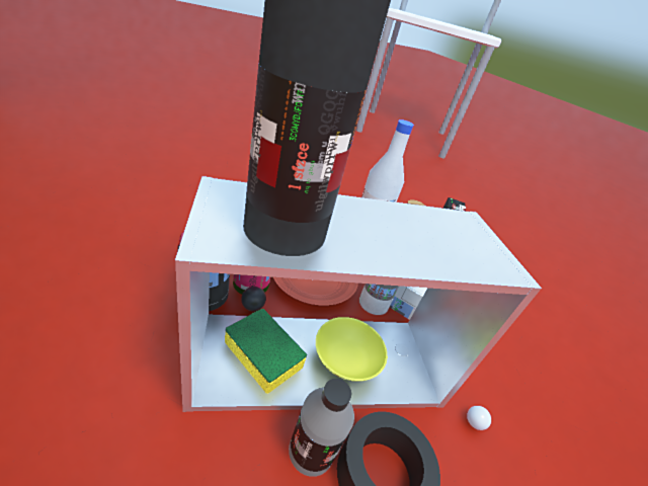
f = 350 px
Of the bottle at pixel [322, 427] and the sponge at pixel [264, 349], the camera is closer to the bottle.
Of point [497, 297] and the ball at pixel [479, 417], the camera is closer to point [497, 297].
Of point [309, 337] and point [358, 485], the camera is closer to point [358, 485].
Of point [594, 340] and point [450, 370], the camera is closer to point [450, 370].
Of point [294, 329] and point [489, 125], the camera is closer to point [294, 329].
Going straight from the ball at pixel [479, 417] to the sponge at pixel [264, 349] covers 328 millimetres.
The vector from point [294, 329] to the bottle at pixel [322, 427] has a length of 226 millimetres.
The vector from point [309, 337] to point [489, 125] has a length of 2177 millimetres.
